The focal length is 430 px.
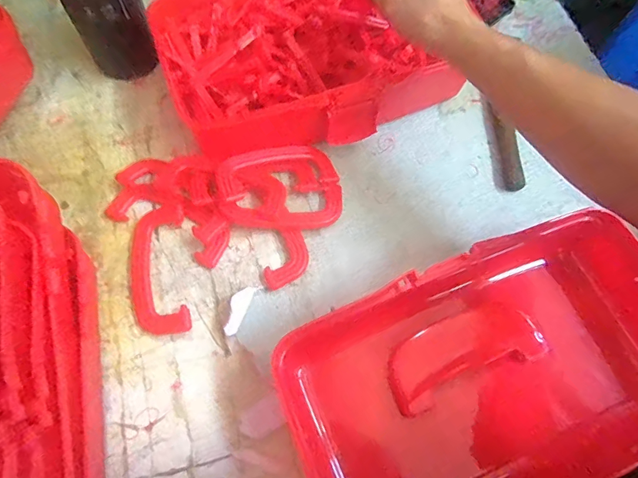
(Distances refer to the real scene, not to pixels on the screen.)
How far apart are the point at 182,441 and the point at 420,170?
1.244ft

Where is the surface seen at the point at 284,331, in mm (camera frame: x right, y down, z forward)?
(-34, 92, 428)

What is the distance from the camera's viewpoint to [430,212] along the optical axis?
489 mm

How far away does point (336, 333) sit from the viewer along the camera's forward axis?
379 mm

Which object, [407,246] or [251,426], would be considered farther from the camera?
[407,246]

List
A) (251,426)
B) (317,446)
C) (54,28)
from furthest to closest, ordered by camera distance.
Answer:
(54,28)
(251,426)
(317,446)

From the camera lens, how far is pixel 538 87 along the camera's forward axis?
33.7 cm

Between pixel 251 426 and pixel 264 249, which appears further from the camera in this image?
pixel 264 249

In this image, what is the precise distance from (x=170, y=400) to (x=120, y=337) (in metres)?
0.079

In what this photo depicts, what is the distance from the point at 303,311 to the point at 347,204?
0.130m

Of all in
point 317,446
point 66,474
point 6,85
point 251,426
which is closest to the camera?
point 66,474

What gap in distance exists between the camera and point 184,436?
0.395 metres

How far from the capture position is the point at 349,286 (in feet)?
1.485

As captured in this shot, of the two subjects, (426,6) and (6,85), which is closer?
(426,6)

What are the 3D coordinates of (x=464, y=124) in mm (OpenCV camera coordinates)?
(181, -143, 539)

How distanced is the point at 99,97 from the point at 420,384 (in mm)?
493

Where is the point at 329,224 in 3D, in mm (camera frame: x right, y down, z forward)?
(12, -17, 476)

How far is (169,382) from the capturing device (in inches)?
16.16

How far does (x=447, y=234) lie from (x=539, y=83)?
0.185 m

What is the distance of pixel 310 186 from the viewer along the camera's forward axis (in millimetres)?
485

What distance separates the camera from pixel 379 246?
470 mm

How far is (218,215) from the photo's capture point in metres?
0.458

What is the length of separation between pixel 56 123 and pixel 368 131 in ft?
1.201
